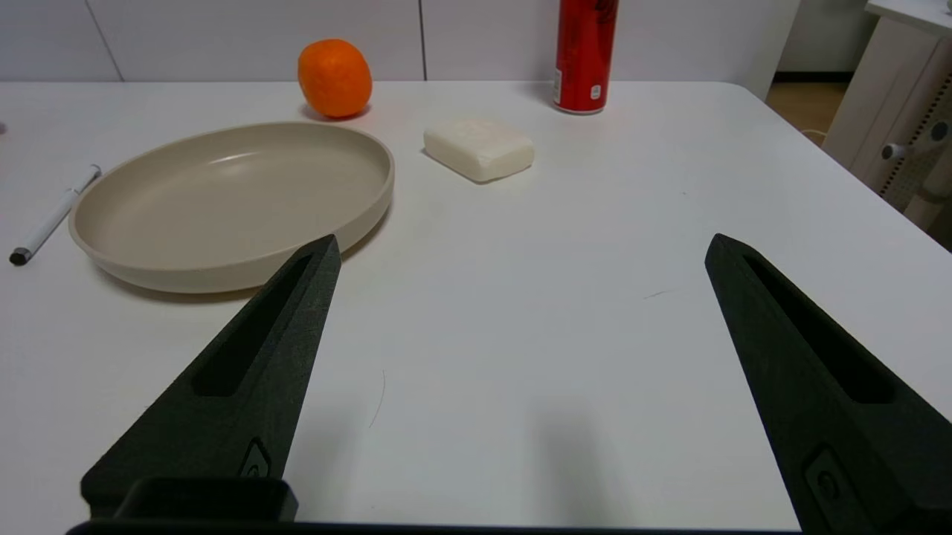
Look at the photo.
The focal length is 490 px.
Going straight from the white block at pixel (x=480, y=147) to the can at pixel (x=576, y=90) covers 17 cm.
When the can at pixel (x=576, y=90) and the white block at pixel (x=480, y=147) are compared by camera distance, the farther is the can.
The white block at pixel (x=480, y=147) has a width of 10 cm.
